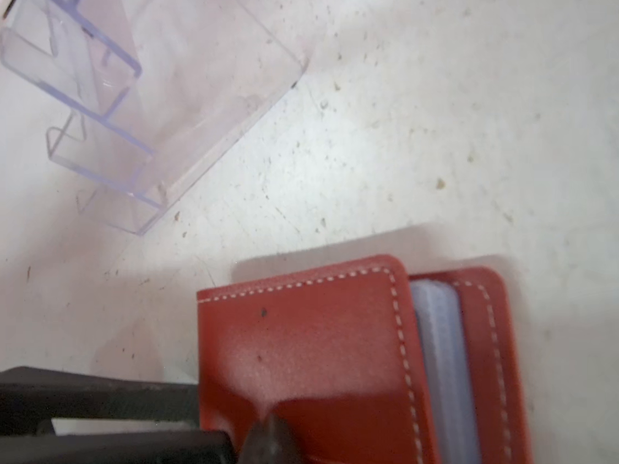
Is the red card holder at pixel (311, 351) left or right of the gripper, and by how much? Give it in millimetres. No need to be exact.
12 mm right
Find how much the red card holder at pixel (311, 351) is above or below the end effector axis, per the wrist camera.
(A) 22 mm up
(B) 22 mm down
(A) 22 mm up
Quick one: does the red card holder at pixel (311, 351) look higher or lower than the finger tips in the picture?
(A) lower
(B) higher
(B) higher
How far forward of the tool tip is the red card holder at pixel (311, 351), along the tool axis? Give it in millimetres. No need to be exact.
6 mm
